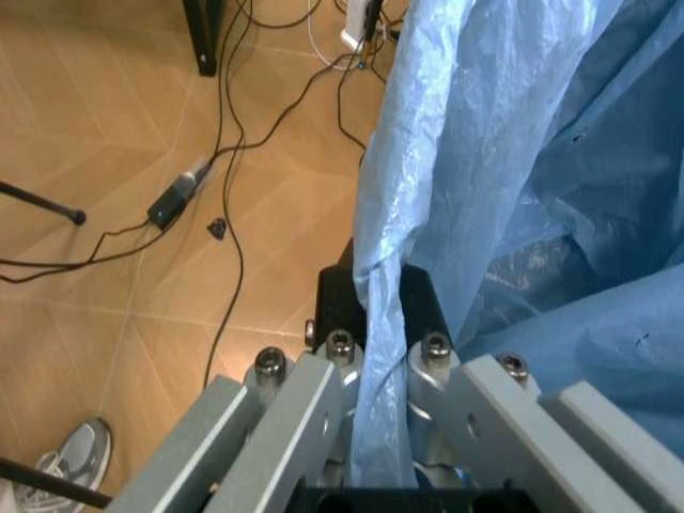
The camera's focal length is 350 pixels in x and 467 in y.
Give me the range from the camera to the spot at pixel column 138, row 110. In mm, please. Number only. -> 1077
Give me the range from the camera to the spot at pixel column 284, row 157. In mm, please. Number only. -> 1068
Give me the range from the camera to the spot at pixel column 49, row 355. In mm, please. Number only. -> 818
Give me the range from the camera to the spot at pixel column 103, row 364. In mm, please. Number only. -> 821
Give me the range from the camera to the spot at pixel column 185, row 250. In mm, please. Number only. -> 936
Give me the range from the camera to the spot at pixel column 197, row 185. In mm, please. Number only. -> 989
